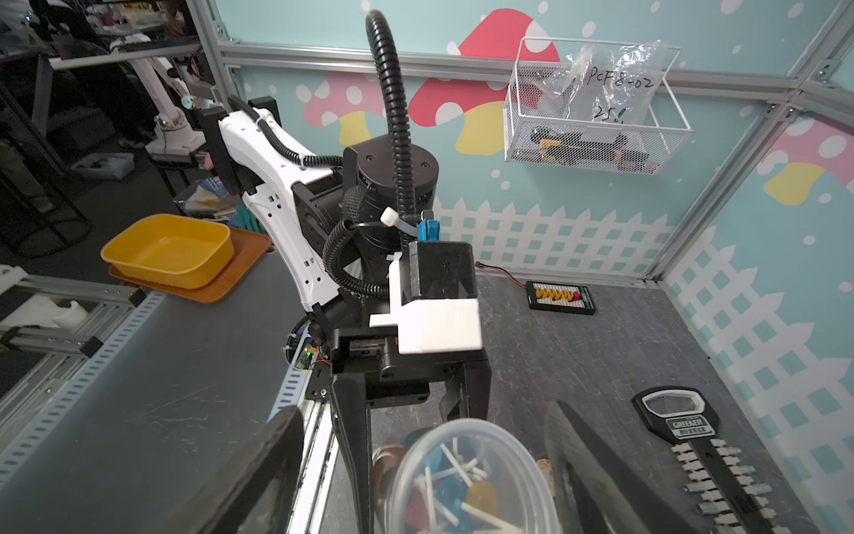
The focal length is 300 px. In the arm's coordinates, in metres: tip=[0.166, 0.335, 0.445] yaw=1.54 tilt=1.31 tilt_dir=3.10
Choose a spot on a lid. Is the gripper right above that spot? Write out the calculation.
Lid: pixel (472, 476)
Going straight down, the gripper lands at: (418, 451)
Gap right in the picture ≈ 0.021 m
Gap up in the picture ≈ -0.004 m
Picture right, in the arm's axes = (cos(yaw), sin(yaw)) = (cos(1.54), sin(1.54)) = (0.031, 1.000)
Picture up, in the arm's axes = (-sin(yaw), cos(yaw)) = (-1.000, 0.031)
Move = gap right × picture right + gap up × picture up = 0.021 × (0.031, 1.000) + (-0.004) × (-1.000, 0.031) = (0.005, 0.021) m
New position = tip + move = (0.166, 0.335) + (0.005, 0.021) = (0.171, 0.356) m
Length of the move = √(0.005² + 0.021²) = 0.022 m
Lined up (within 0.02 m)? 0.022 ≥ 0.02, so no
